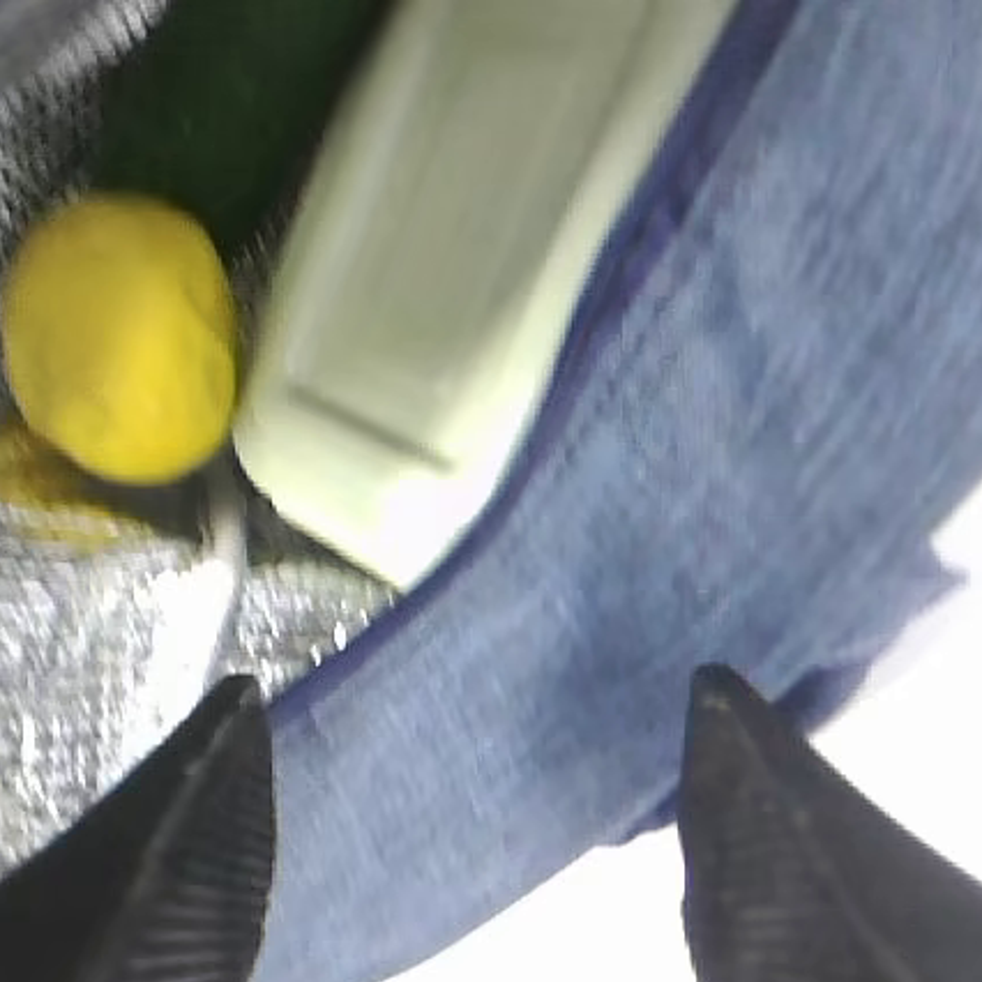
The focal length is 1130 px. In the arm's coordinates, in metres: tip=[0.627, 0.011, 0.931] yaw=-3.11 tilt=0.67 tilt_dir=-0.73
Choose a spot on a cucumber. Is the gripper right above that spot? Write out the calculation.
Cucumber: at (231, 104)
Spot straight below the gripper: (796, 630)
Error right in the picture ≈ -0.101 m
Error up in the picture ≈ 0.115 m
Picture right, in the arm's axes = (cos(yaw), sin(yaw)) = (cos(-3.11), sin(-3.11)) = (-1.000, -0.032)
Picture up, in the arm's axes = (-sin(yaw), cos(yaw)) = (0.032, -1.000)
Move = error right × picture right + error up × picture up = -0.101 × (-1.000, -0.032) + 0.115 × (0.032, -1.000) = (0.105, -0.112) m
New position = tip + move = (0.627, 0.011) + (0.105, -0.112) = (0.732, -0.101) m
Distance to move = √(0.105² + (-0.112)²) = 0.154 m
Lined up (within 0.02 m)? 0.154 ≥ 0.02, so no
